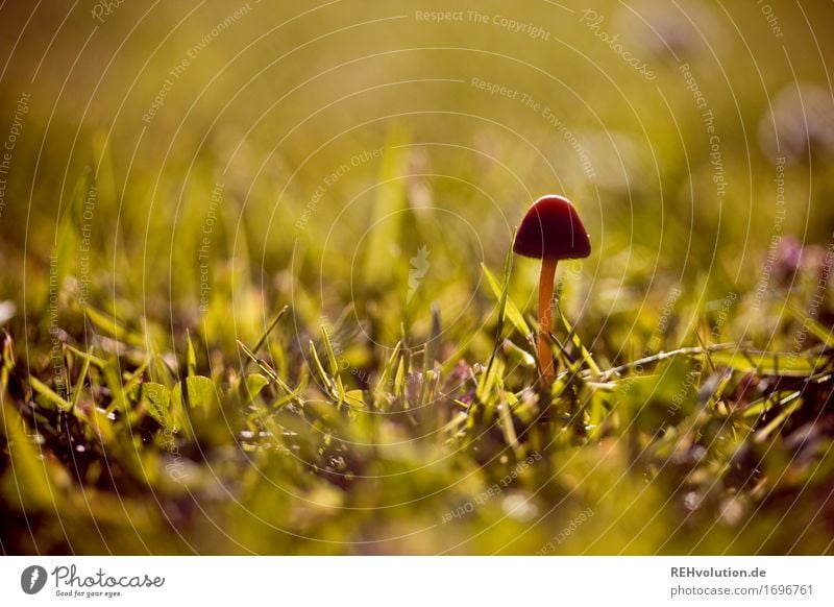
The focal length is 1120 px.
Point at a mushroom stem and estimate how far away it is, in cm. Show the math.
Pixel: (546, 320)
Endpoints: (545, 387), (546, 258)
Apparent size = sqrt((546 - 545)**2 + (387 - 258)**2) = 129 px
True size ~ 3.4 cm
Depth = focal length * true size / apparent size = 1120 * 3.4 / 129 = 29.5 cm
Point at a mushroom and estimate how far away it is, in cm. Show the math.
Pixel: (550, 246)
Endpoints: (542, 386), (553, 196)
Apparent size = sqrt((553 - 542)**2 + (386 - 196)**2) = 190 px
True size ~ 4.8 cm
Depth = focal length * true size / apparent size = 1120 * 4.8 / 190 = 28.3 cm
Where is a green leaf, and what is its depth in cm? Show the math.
Pixel: (509, 304)
Endpoints: (481, 264), (528, 334)
Apparent size = sqrt((528 - 481)**2 + (334 - 264)**2) = 84 px
True size ~ 2.3 cm
Depth = focal length * true size / apparent size = 1120 * 2.3 / 84 = 30.7 cm
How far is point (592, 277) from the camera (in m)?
0.345
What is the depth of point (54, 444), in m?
0.279
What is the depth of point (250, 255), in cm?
36.0
